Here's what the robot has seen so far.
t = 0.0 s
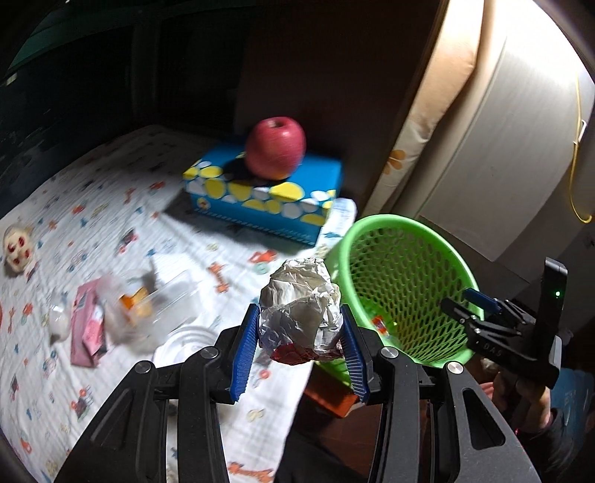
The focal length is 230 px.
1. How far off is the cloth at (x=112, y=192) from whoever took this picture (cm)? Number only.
35.9
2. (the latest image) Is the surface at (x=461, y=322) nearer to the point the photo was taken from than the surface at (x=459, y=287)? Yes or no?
Yes.
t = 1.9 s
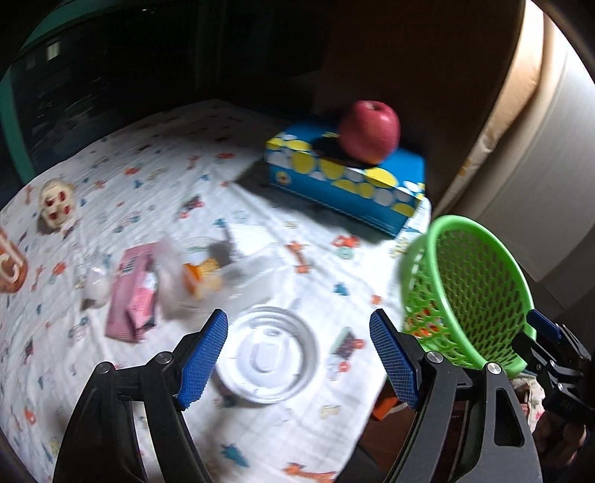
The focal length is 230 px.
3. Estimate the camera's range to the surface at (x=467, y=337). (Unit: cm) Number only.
35.7
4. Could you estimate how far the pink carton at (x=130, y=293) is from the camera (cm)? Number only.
19.9
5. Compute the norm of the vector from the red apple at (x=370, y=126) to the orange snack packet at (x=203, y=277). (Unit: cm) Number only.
25.2
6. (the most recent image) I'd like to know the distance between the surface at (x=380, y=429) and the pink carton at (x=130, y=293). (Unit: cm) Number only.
86.2
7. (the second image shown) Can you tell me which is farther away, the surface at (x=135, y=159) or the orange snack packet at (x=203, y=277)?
surface at (x=135, y=159)
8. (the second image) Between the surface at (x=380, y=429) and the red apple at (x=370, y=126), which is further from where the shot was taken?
surface at (x=380, y=429)
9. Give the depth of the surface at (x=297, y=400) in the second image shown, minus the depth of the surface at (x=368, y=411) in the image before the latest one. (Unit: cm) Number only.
-51.5
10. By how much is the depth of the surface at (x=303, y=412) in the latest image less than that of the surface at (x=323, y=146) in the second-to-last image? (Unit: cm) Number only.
20.5
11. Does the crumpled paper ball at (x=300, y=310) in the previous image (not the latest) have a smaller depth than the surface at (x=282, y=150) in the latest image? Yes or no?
Yes.
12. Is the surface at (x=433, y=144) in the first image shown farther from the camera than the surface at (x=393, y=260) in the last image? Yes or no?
Yes.
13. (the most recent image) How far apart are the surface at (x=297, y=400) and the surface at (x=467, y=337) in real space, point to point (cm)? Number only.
40.0
